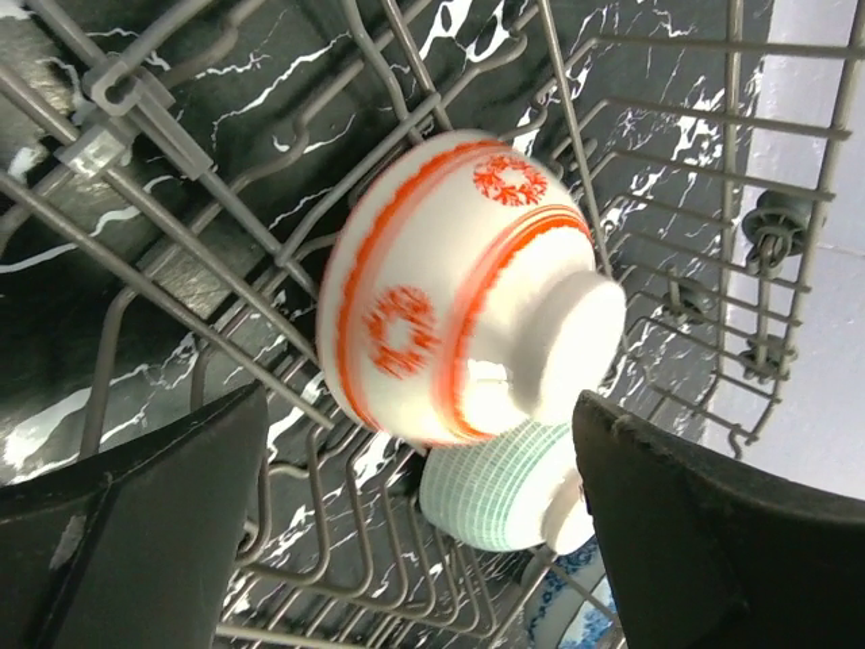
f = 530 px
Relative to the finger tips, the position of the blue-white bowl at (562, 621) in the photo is lower.
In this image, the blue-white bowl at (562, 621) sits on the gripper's right.
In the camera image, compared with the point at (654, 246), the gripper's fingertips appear lower.
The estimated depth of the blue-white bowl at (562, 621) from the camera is 36.6 cm.
